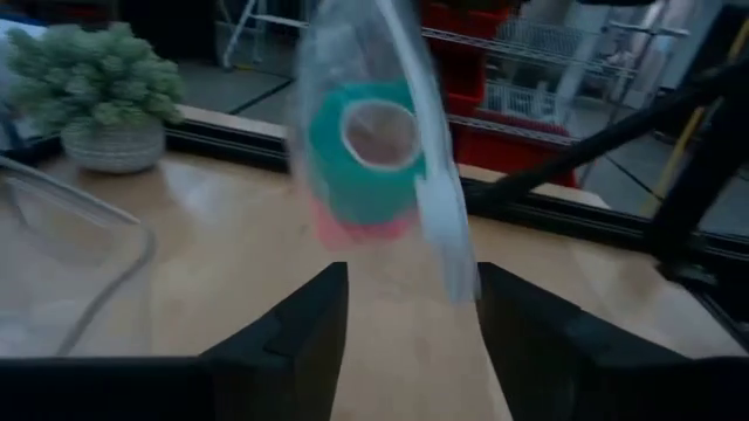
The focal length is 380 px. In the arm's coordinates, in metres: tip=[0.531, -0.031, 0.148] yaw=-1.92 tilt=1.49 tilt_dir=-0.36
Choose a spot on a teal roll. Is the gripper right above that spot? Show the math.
Teal roll: at (373, 147)
Spot straight below the gripper: (411, 279)
Gap right in the image ≈ -0.017 m
Gap up in the image ≈ 0.034 m
Image right, in the arm's axes = (cos(yaw), sin(yaw)) = (cos(-1.92), sin(-1.92)) = (-0.342, -0.940)
Image up, in the arm's axes = (-sin(yaw), cos(yaw)) = (0.940, -0.342)
Move = gap right · image right + gap up · image up = -0.017 · (-0.342, -0.940) + 0.034 · (0.940, -0.342) = (0.038, 0.004) m
New position = tip + move = (0.531, -0.031) + (0.038, 0.004) = (0.569, -0.027) m
Length of the move = √(0.038² + 0.004²) = 0.038 m
Lined up (within 0.02 m)? 0.038 ≥ 0.02, so no
